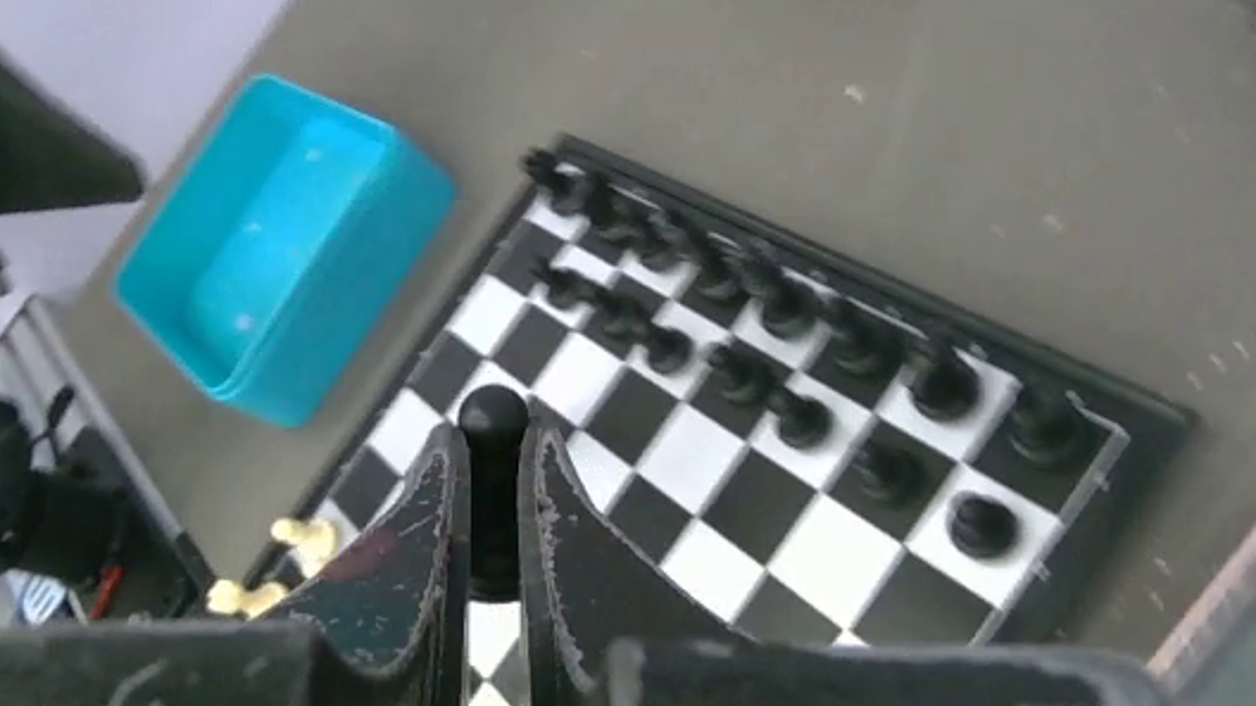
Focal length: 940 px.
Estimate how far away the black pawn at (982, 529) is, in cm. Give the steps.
Real size ~ 2.0 cm
Opposite edges: (975, 558), (990, 498)
Size in the image = sqrt((990 - 975)**2 + (558 - 498)**2) = 62 px
Depth = focal length * real size / size in the image = 940 * 2.0 / 62 = 30.3 cm
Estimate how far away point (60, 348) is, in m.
0.750
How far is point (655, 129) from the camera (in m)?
0.495
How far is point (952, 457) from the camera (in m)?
0.326
